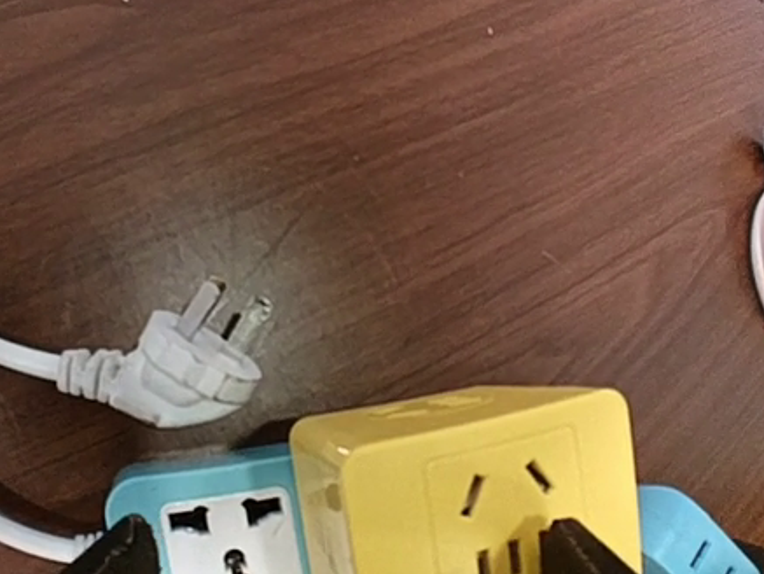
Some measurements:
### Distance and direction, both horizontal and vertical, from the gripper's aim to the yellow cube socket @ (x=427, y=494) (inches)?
right: 0.5, up: 0.5

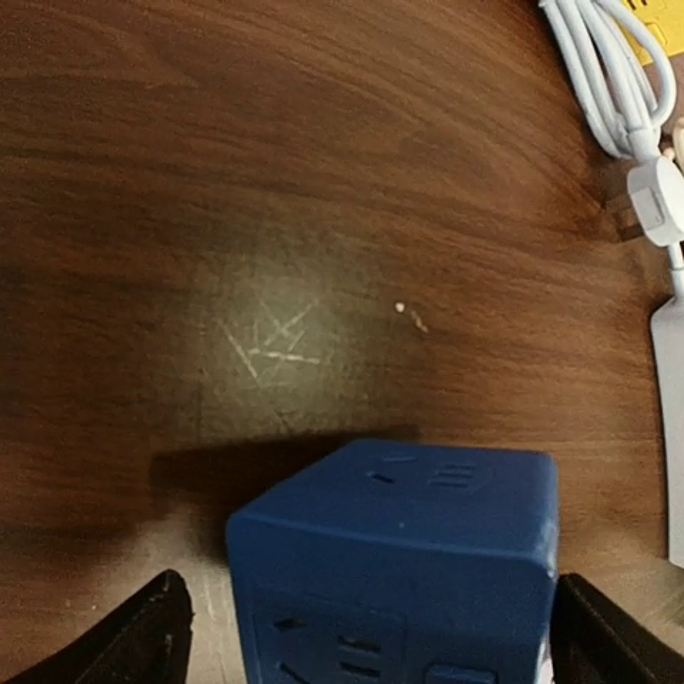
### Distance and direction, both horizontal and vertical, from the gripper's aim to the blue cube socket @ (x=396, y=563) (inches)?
right: 0.2, up: 0.9

